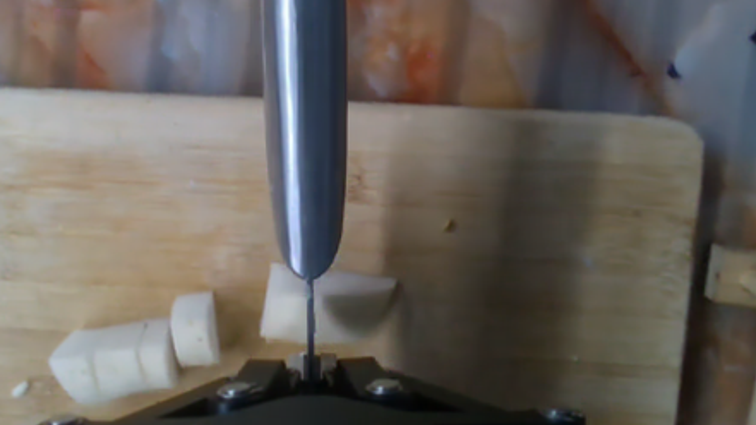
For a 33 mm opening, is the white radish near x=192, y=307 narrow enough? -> Yes.
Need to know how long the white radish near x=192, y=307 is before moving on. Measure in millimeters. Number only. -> 27
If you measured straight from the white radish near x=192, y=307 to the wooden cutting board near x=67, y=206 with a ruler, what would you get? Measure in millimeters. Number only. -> 66
